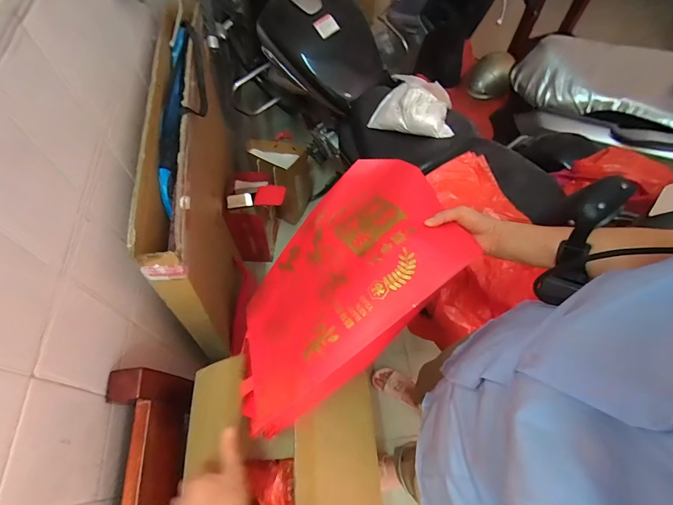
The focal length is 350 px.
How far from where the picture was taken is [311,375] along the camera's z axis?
492mm

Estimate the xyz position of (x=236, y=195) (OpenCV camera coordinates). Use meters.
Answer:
(-0.379, -0.215, 1.328)

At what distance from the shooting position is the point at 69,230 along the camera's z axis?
553 mm

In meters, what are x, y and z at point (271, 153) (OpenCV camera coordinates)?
(-0.287, -0.437, 1.540)

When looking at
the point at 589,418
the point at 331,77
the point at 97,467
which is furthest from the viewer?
the point at 331,77

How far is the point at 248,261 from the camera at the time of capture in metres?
1.596

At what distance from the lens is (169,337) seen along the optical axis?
87.6 centimetres

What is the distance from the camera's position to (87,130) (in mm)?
642

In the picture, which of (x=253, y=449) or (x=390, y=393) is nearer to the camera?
(x=253, y=449)

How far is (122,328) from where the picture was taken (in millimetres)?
687

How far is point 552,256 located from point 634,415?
347 mm

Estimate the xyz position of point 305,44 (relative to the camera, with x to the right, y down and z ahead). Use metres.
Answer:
(-0.104, -0.702, 1.181)

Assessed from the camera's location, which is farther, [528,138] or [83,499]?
[528,138]

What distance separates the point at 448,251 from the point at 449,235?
0.035 meters

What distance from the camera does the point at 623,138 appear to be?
1.153 m

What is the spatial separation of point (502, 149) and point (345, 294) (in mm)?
672

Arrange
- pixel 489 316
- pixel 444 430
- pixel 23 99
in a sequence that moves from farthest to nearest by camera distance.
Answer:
pixel 489 316
pixel 23 99
pixel 444 430

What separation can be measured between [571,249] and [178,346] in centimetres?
89.9

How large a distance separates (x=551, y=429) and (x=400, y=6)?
71.63 inches

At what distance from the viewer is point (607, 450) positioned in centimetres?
19.2

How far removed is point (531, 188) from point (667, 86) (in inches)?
32.69

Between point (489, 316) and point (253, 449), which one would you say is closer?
point (253, 449)

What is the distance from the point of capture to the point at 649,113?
1.101 meters
